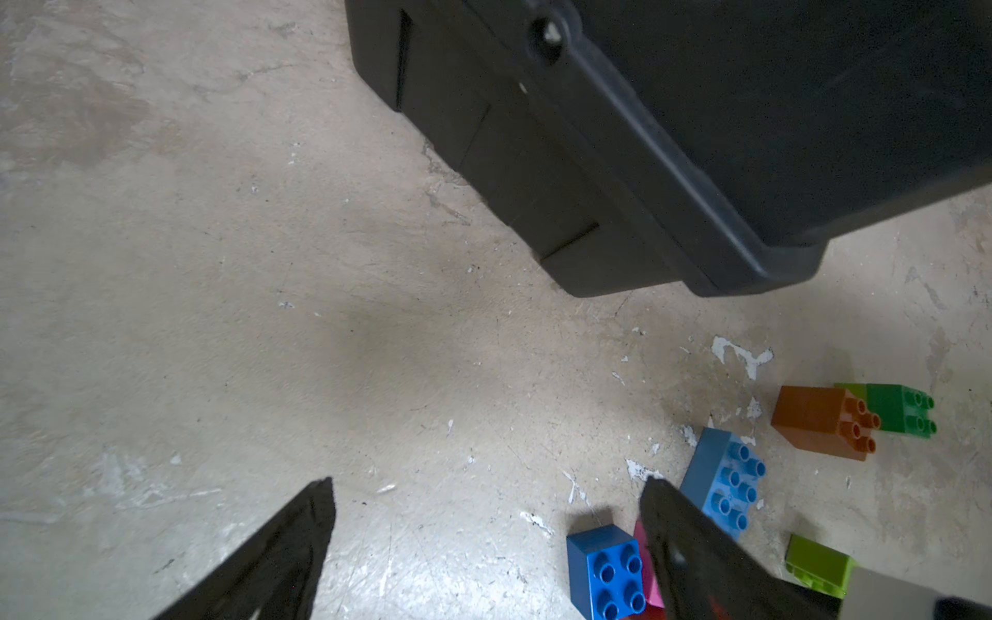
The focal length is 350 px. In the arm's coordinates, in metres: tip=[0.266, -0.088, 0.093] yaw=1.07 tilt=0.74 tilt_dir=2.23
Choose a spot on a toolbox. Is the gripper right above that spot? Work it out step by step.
Toolbox: at (644, 134)
Where the gripper would land: (435, 446)
Gap right in the picture ≈ 0.032 m
Gap up in the picture ≈ 0.092 m
Picture right, in the arm's axes = (cos(yaw), sin(yaw)) = (cos(1.07), sin(1.07)) = (0.480, 0.877)
Picture up, in the arm's axes = (-sin(yaw), cos(yaw)) = (-0.877, 0.480)
Move = gap right × picture right + gap up × picture up = 0.032 × (0.480, 0.877) + 0.092 × (-0.877, 0.480) = (-0.065, 0.072) m
Goal = tip + move = (0.266, -0.088) + (-0.065, 0.072) = (0.201, -0.016) m
Distance to move = √((-0.065)² + 0.072²) = 0.097 m
Lined up (within 0.02 m)? 0.097 ≥ 0.02, so no
